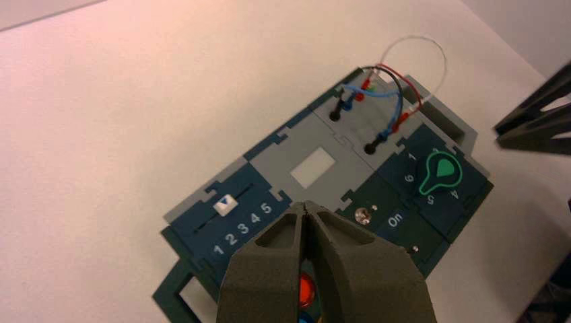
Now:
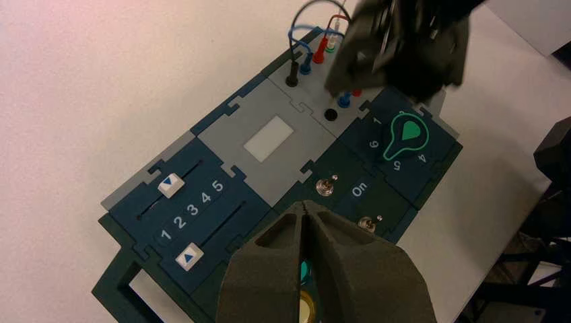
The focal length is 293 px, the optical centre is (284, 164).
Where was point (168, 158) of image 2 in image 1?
[223, 180]
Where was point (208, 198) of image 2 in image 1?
[257, 218]
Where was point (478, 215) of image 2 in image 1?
[507, 254]
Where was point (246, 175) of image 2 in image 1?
[291, 200]
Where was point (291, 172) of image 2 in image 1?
[332, 200]
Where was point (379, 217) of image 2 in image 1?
[415, 248]
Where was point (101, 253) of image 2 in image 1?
[150, 262]
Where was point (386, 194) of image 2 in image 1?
[420, 226]
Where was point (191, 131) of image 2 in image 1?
[244, 156]
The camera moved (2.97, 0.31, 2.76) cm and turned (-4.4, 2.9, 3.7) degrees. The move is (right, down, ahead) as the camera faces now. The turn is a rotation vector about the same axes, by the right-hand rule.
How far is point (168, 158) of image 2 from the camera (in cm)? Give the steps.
In image 1: (223, 180)
Lens distortion: small
With the camera's turn undone = (223, 180) rotated by (4.4, -2.9, -3.7) degrees = (208, 162)
Parallax in x = 208 - 168 = 40 px
Pixels from centre = 208 - 284 = -76 px
Depth = (focal length · move right - pixels from centre · move ahead) / parallax = (293 · 2.97 - (-76) · 2.76) / 40 = (870.21 - (-209.76)) / 40 = 1079.97 / 40 = 27.0 cm
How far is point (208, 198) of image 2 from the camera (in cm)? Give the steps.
In image 1: (257, 218)
Lens distortion: small
With the camera's turn undone = (257, 218) rotated by (4.4, -2.9, -3.7) degrees = (245, 197)
Parallax in x = 245 - 208 = 37 px
Pixels from centre = 245 - 284 = -39 px
Depth = (focal length · move right - pixels from centre · move ahead) / parallax = (293 · 2.97 - (-39) · 2.76) / 37 = (870.21 - (-107.64)) / 37 = 977.85 / 37 = 26.4 cm
